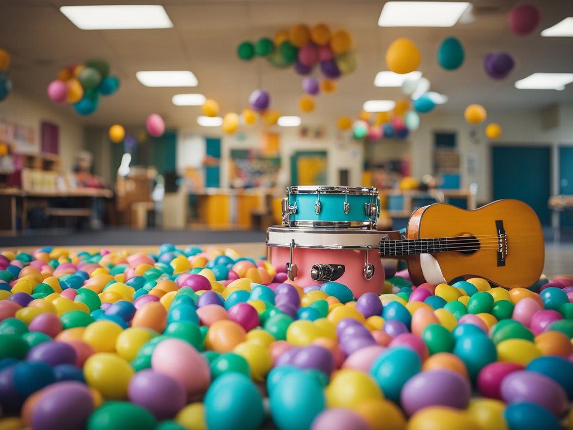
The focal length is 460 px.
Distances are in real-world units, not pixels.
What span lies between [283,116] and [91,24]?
534 cm

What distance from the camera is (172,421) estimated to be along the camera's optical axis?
29.6 inches

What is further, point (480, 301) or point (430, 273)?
point (430, 273)

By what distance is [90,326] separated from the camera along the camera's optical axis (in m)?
1.09

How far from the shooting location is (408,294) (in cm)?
172

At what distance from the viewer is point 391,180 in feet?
36.2

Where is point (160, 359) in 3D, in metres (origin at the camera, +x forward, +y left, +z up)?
(0.90, 0.25, -0.28)

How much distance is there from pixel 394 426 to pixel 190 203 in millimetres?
11215

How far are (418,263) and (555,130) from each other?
9839mm

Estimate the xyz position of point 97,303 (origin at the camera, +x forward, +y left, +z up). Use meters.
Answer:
(1.48, 0.61, -0.29)

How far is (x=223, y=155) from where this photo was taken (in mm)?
11586

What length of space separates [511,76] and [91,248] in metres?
6.83

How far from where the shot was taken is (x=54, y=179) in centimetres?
799

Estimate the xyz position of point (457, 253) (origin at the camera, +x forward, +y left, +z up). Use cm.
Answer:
(186, -69, -16)

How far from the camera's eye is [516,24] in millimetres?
4194

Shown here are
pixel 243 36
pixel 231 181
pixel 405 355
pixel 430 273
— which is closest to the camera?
pixel 405 355

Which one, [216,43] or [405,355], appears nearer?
[405,355]

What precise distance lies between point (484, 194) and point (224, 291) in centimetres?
991

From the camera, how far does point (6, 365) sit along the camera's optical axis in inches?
36.4

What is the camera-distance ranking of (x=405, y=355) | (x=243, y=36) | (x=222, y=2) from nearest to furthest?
(x=405, y=355)
(x=222, y=2)
(x=243, y=36)

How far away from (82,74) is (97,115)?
16.9ft

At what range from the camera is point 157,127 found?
24.5 ft

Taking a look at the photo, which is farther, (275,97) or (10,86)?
(275,97)
